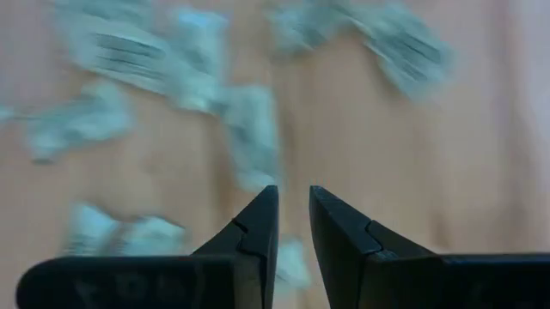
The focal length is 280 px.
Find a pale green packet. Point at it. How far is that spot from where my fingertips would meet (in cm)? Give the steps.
Where the fingertips would meet: at (300, 201), depth ≈ 10.9 cm
Pale green packet: at (92, 119), depth ≈ 15.2 cm
Forward = object depth - fingertip depth = 15.2 - 10.9 = 4.3 cm
Right of the fingertips ≈ -10.9 cm
Down from the fingertips ≈ -3.7 cm
Distance = √(forward² + right² + down²) = √(4.3² + (-10.9)² + (-3.7)²) = 12.3 cm
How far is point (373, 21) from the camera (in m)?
0.146
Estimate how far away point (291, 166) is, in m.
0.156
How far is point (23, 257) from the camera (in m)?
0.161
